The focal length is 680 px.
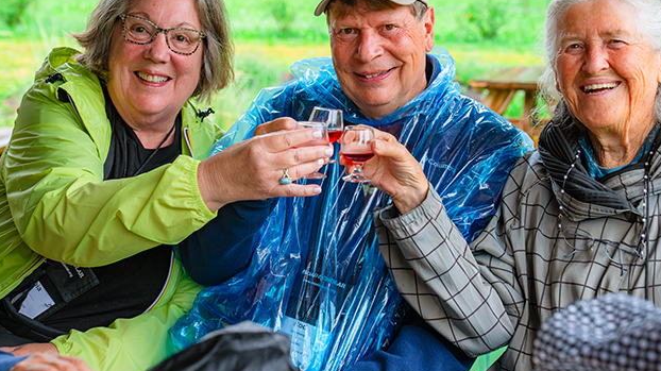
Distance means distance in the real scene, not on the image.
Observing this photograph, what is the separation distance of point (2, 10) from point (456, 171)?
1036cm

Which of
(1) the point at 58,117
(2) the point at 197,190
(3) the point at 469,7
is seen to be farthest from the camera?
(3) the point at 469,7

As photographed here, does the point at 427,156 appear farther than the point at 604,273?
Yes

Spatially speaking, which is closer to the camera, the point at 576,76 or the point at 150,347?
the point at 576,76

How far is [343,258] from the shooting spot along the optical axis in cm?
229

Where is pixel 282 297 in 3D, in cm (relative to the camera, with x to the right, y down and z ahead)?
(-16, 38, 235)

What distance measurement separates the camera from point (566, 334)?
1.26 metres

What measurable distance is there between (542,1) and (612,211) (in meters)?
7.98

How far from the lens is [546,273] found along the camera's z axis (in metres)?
2.06

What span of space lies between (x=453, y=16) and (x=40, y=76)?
738cm

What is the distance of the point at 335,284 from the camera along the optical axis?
7.45 ft

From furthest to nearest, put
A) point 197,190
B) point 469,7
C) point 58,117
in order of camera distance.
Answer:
point 469,7 → point 58,117 → point 197,190

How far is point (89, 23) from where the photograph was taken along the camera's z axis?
8.60ft

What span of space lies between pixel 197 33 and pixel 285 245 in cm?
84

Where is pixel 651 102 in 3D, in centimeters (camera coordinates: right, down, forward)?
(96, -25, 199)

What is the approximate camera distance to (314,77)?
103 inches

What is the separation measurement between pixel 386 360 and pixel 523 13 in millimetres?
7895

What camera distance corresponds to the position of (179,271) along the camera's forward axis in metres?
2.57

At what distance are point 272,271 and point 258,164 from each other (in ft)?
2.19

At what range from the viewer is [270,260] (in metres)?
2.44

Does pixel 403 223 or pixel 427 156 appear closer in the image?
pixel 403 223

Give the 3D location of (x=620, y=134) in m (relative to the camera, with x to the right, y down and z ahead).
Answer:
(0.88, -0.15, 2.01)

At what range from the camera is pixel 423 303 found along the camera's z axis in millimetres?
2036
